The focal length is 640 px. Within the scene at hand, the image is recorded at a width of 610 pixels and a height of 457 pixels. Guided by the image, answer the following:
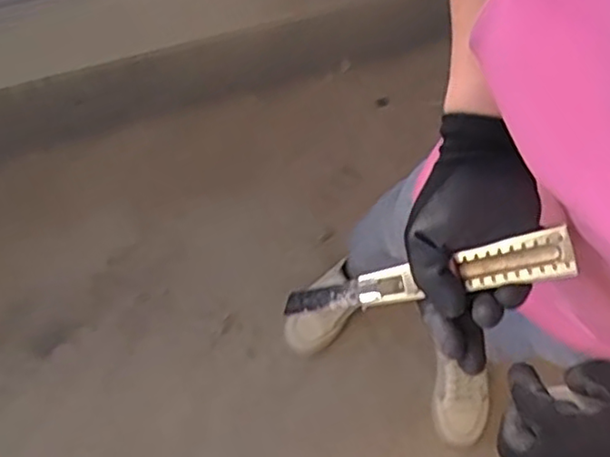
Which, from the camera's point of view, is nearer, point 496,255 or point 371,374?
point 496,255

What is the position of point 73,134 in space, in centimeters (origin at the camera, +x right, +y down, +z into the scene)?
(-45.0, -18.2, 124.3)

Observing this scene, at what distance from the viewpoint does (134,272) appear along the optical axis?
1.242 metres

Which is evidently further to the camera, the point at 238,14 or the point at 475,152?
the point at 238,14

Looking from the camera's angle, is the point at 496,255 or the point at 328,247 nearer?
the point at 496,255

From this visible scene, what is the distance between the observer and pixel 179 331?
120.6cm

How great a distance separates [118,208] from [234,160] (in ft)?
0.808

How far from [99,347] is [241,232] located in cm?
34.5

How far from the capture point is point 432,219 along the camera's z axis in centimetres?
39.6

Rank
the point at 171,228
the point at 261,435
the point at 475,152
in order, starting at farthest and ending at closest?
the point at 171,228 → the point at 261,435 → the point at 475,152

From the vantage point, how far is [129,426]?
3.709 feet

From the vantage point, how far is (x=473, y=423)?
110.2cm

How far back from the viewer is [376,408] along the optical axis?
3.795ft

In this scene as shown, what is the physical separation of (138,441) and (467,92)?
0.946m

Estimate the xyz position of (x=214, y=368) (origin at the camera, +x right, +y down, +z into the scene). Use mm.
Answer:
(-167, 260, 1185)

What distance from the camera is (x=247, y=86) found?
4.335 ft

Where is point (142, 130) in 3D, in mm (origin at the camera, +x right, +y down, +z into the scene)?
(-320, -194, 1259)

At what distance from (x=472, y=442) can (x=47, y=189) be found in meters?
0.947

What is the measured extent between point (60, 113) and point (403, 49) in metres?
0.721

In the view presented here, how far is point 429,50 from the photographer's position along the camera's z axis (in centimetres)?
140.7

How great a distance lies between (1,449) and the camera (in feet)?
3.520

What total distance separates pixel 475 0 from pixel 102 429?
39.30 inches

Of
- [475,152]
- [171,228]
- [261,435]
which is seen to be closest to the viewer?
[475,152]
